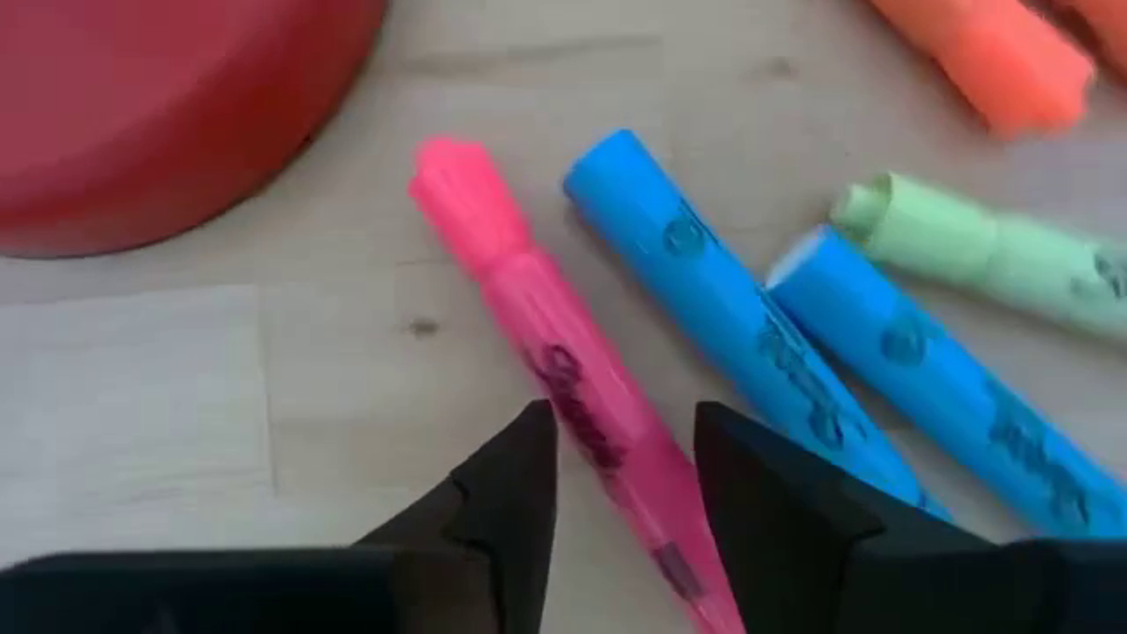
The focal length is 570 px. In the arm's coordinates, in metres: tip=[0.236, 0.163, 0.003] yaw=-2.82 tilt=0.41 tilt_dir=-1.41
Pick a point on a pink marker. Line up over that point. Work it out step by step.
Pink marker: at (555, 377)
Spot straight below the gripper: (620, 422)
Error right in the image ≈ -0.012 m
Error up in the image ≈ 0.008 m
Image right, in the arm's axes = (cos(yaw), sin(yaw)) = (cos(-2.82), sin(-2.82)) = (-0.949, -0.316)
Image up, in the arm's axes = (-sin(yaw), cos(yaw)) = (0.316, -0.949)
Move = error right × image right + error up × image up = -0.012 × (-0.949, -0.316) + 0.008 × (0.316, -0.949) = (0.014, -0.004) m
New position = tip + move = (0.236, 0.163) + (0.014, -0.004) = (0.250, 0.159) m
Distance to move = √(0.014² + (-0.004)²) = 0.015 m
Lined up already (within 0.02 m)? 0.015 < 0.02, so yes
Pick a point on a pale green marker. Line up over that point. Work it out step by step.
Pale green marker: at (987, 249)
Spot straight below the gripper: (620, 422)
Error right in the image ≈ 0.079 m
Error up in the image ≈ 0.034 m
Image right, in the arm's axes = (cos(yaw), sin(yaw)) = (cos(-2.82), sin(-2.82)) = (-0.949, -0.316)
Image up, in the arm's axes = (-sin(yaw), cos(yaw)) = (0.316, -0.949)
Move = error right × image right + error up × image up = 0.079 × (-0.949, -0.316) + 0.034 × (0.316, -0.949) = (-0.064, -0.057) m
New position = tip + move = (0.236, 0.163) + (-0.064, -0.057) = (0.172, 0.106) m
Distance to move = √((-0.064)² + (-0.057)²) = 0.086 m
Lined up already (within 0.02 m)? 0.086 ≥ 0.02, so no
